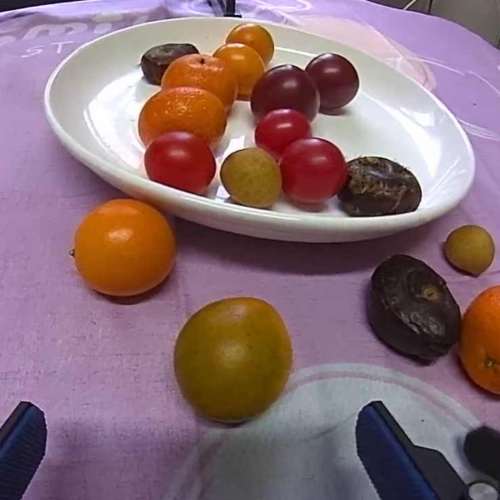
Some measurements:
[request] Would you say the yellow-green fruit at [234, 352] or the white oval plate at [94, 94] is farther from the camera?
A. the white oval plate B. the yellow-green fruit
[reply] A
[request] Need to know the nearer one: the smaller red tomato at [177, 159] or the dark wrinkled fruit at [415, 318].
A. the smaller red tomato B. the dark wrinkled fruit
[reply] B
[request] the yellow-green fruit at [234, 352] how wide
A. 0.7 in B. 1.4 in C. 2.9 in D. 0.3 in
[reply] B
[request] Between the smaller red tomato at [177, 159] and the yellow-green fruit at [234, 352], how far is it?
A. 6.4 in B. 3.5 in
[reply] B
